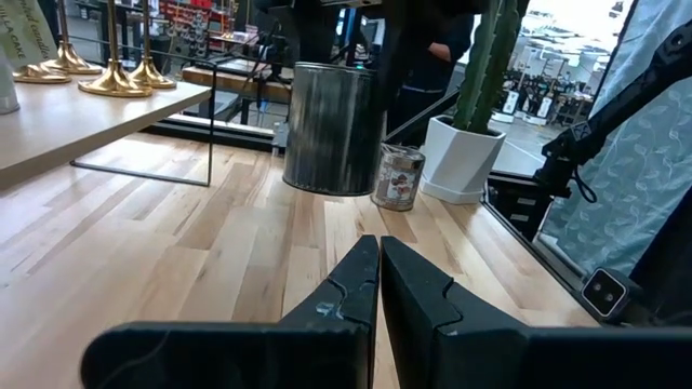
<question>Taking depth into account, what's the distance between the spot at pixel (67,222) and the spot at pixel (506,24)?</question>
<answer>695 mm</answer>
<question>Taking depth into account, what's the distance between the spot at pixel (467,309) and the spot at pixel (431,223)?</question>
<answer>530 mm</answer>
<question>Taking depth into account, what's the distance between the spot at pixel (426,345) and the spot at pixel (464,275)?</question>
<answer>416 mm</answer>
